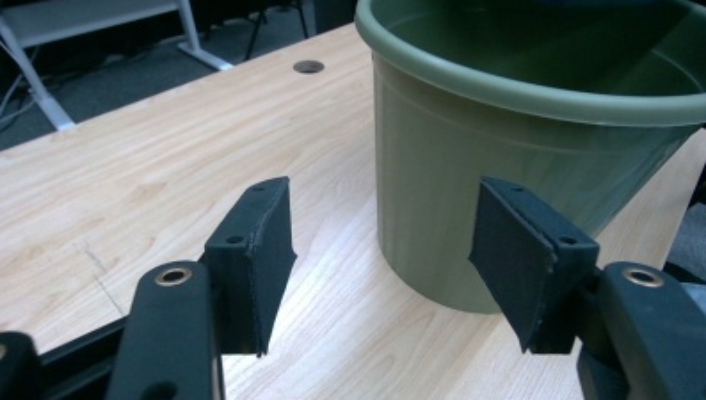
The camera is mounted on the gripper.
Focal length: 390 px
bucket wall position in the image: (x=511, y=157)
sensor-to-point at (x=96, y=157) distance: 42.8 centimetres
